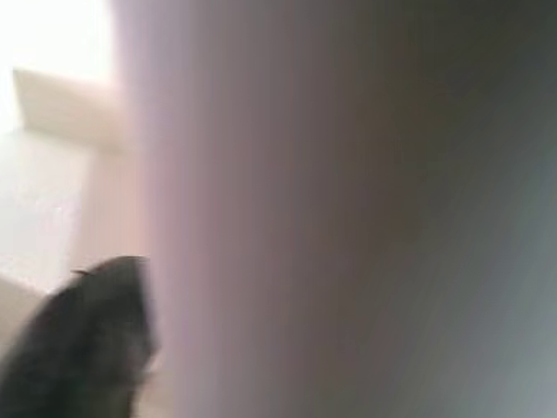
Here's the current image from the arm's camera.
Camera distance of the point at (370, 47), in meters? 0.042 m
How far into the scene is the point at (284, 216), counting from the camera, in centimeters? 5.0 cm
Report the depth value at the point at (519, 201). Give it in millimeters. 47 mm
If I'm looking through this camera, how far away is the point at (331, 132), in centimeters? 4.5 cm
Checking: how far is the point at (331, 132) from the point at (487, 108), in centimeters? 1.2 cm
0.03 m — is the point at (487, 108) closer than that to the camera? no
